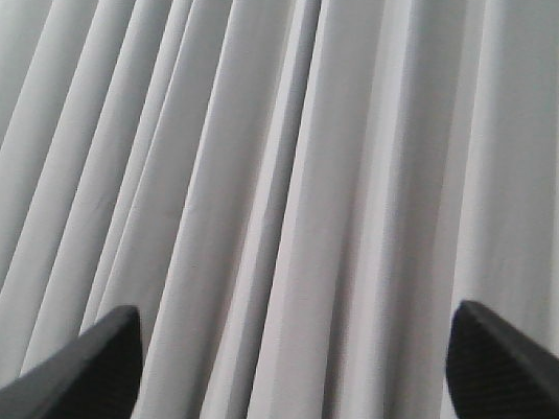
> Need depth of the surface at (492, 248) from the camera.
57.4 cm
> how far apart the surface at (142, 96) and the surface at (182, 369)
44.3 cm
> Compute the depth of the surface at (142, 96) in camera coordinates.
86.1 cm
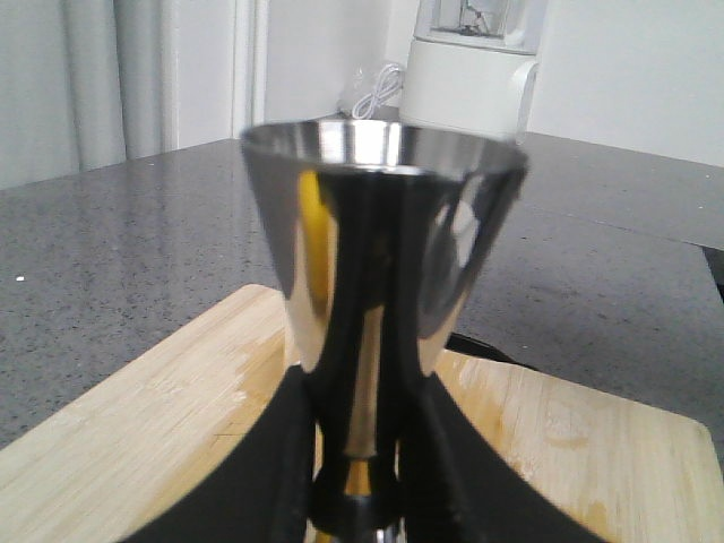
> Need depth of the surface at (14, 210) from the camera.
47.7 cm
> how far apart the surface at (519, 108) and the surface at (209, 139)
47.5 cm
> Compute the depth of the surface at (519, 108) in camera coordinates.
87.8 cm
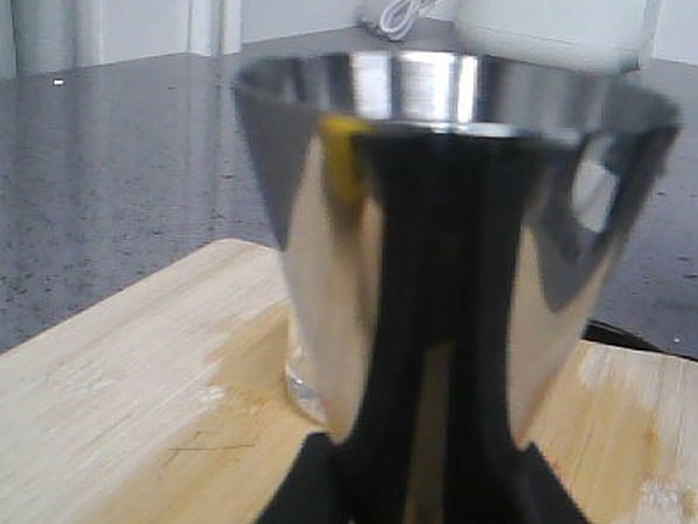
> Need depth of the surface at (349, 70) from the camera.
10.8 cm
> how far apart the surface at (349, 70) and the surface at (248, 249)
23.9 cm
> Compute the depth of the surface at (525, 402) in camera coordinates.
8.6 cm
